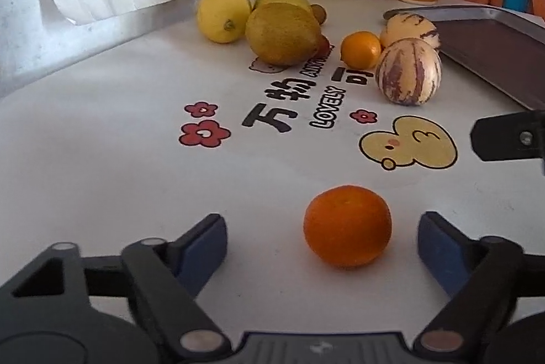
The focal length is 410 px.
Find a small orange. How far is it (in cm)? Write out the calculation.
Location: (360, 49)
Edges: (361, 31), (361, 69)
Size in pixels = 69 − 31 = 38 px
Physical size ≈ 3.2 cm
Distance from the camera = focal length × physical size ÷ size in pixels = 410 × 3.2 ÷ 38 = 34.5 cm
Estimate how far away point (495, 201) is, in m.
0.199
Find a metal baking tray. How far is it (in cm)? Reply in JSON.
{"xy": [540, 69], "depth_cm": 37.5}
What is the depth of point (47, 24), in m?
0.243
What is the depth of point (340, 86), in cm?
30.9
